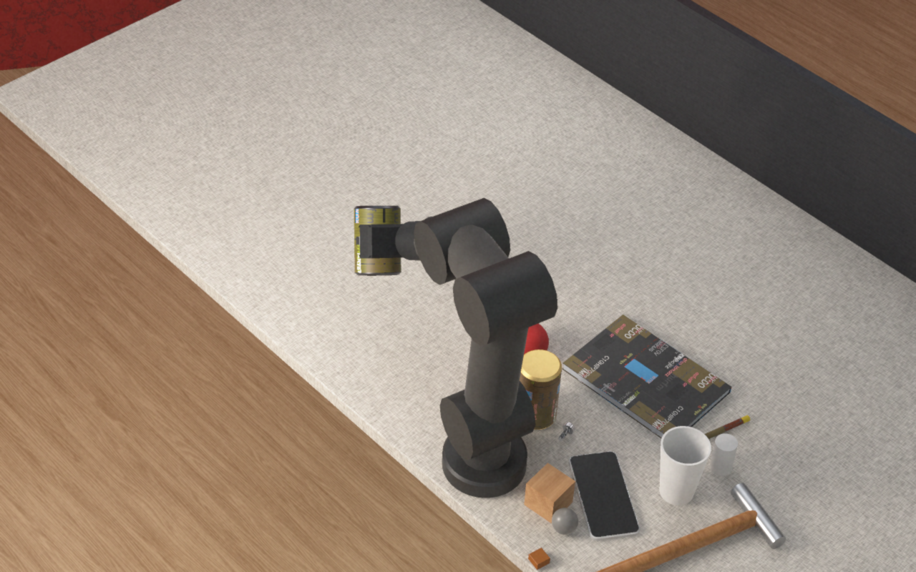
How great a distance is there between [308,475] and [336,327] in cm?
99.7

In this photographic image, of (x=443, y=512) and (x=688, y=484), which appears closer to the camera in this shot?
(x=688, y=484)

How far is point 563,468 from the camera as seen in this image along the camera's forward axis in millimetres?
2544

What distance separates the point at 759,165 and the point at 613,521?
84.5 cm

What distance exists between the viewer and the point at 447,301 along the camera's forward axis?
2.788m

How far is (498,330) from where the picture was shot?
86.72 inches

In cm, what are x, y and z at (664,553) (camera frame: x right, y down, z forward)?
(30.1, 39.0, 240.9)

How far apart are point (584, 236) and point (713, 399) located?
428mm

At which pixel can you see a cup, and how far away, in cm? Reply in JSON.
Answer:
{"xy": [682, 463], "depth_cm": 241.5}

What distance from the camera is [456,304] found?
2.268m

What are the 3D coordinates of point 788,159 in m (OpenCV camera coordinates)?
(0.589, -0.225, 2.938)

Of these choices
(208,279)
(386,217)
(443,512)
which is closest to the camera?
(386,217)

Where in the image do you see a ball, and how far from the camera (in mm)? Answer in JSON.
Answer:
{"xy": [564, 521], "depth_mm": 2429}

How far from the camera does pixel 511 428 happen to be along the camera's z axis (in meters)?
2.425

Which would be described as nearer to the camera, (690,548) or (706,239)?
(690,548)

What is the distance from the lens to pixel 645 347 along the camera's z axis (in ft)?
8.881

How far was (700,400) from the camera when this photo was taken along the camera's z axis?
262.9 centimetres

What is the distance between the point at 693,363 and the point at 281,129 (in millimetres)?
920

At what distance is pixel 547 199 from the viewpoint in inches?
117.06
